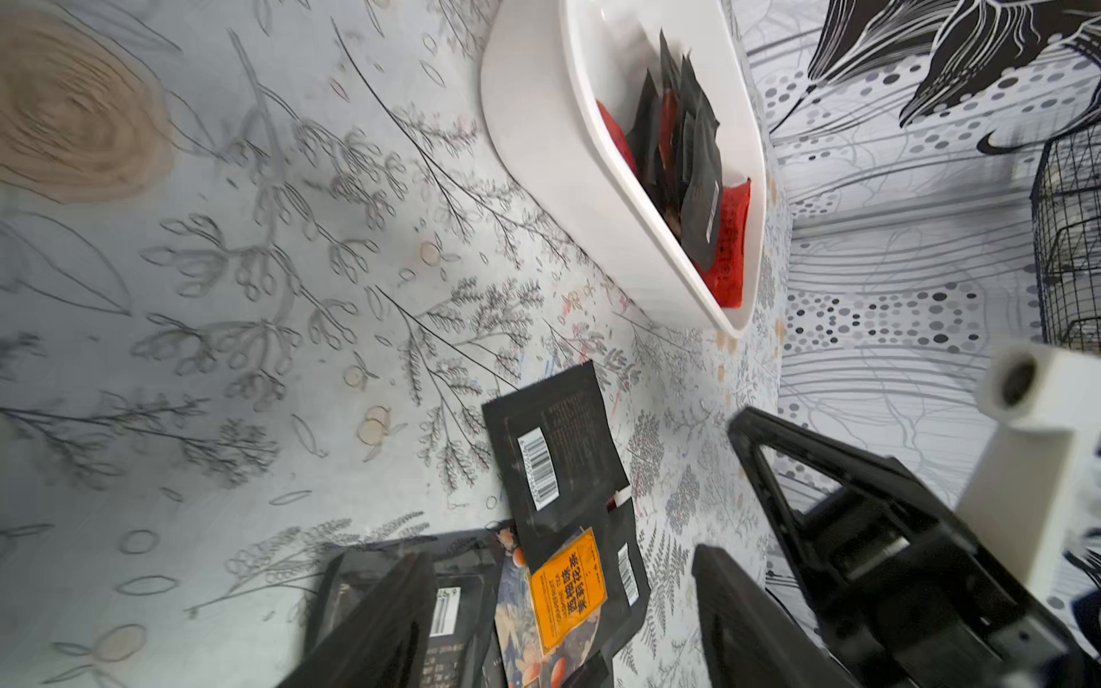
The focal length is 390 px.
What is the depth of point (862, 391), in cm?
65.1
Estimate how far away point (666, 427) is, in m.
0.331
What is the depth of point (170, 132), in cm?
10.3
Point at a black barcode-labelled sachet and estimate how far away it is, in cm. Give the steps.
Pixel: (533, 442)
Opposite edges: (528, 431), (548, 503)
Apparent size = √((548 − 528)² + (503 − 431)²) = 75 px
Physical size ≈ 3.6 cm
Depth = focal length × physical size / apparent size = 390 × 3.6 / 75 = 18.7 cm
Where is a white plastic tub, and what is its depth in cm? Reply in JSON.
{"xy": [571, 53], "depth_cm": 12.8}
